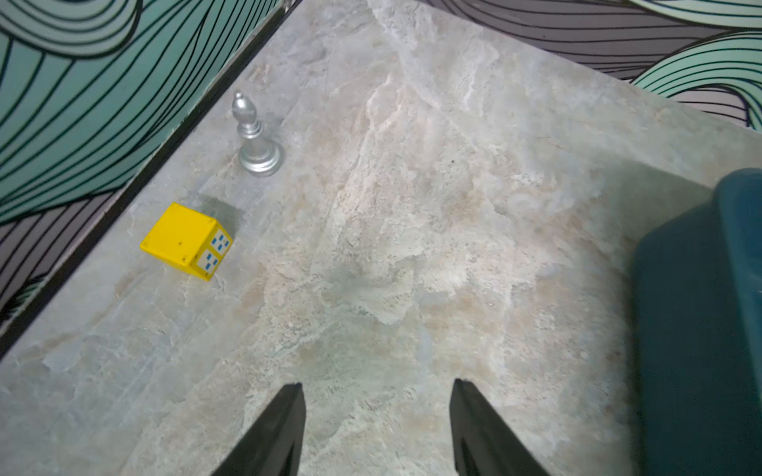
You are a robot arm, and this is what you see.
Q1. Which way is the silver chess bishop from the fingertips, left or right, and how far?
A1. 3.3 inches left

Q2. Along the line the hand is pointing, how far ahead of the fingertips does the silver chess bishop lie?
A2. 5.2 inches

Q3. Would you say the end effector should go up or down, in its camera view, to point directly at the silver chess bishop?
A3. Up

